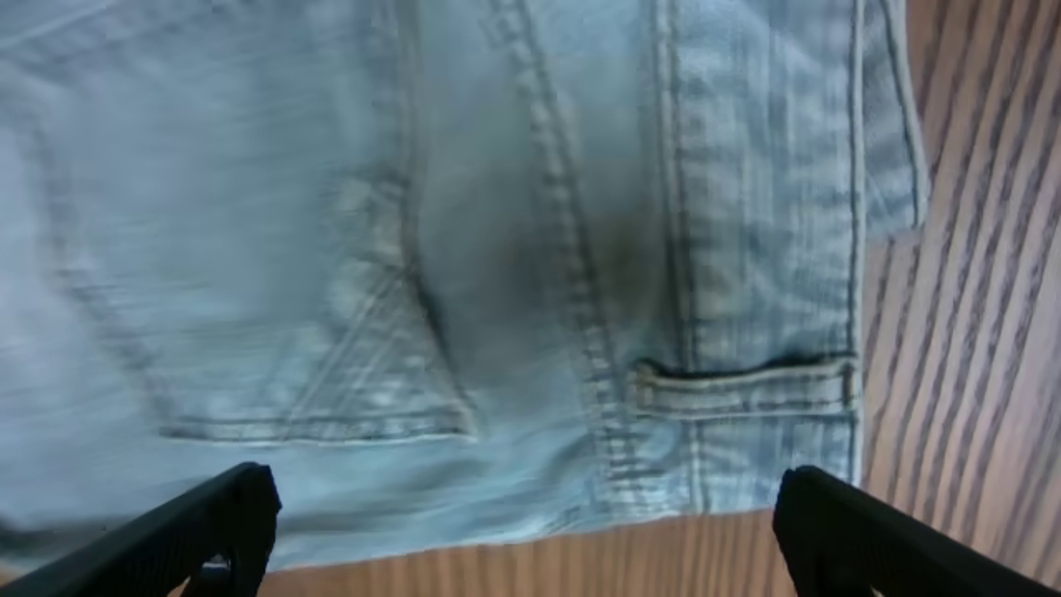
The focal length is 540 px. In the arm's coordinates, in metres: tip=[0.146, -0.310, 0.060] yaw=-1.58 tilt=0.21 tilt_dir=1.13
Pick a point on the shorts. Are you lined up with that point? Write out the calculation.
Shorts: at (496, 216)
Going straight down, the gripper lands at: (562, 366)
Offset right in the image ≈ -0.018 m
Offset up in the image ≈ 0.039 m
Image right, in the arm's axes = (cos(yaw), sin(yaw)) = (cos(-1.58), sin(-1.58)) = (-0.009, -1.000)
Image up, in the arm's axes = (-sin(yaw), cos(yaw)) = (1.000, -0.009)
Move = offset right × image right + offset up × image up = -0.018 × (-0.009, -1.000) + 0.039 × (1.000, -0.009) = (0.039, 0.018) m
New position = tip + move = (0.146, -0.310) + (0.039, 0.018) = (0.185, -0.292) m
Length of the move = √(0.039² + 0.018²) = 0.043 m
Lined up (within 0.02 m)? 0.043 ≥ 0.02, so no
